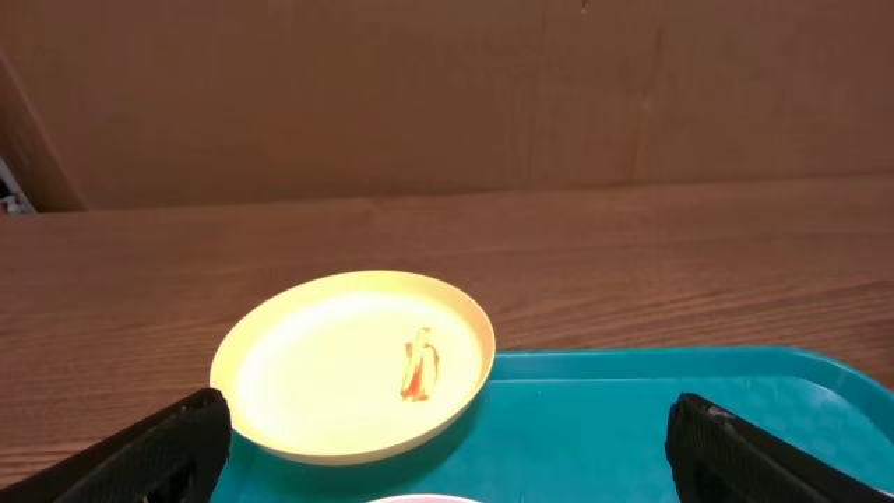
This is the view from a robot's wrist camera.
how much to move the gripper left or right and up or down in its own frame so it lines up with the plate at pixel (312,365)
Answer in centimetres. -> 9.6 cm left / 13.9 cm down.
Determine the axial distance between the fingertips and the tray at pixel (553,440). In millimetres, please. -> 128 mm.
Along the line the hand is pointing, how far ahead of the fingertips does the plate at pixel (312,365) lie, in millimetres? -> 180 mm.
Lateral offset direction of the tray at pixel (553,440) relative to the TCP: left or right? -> Right.
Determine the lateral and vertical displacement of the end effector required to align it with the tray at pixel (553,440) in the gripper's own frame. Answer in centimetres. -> 6.5 cm right / 15.4 cm down.
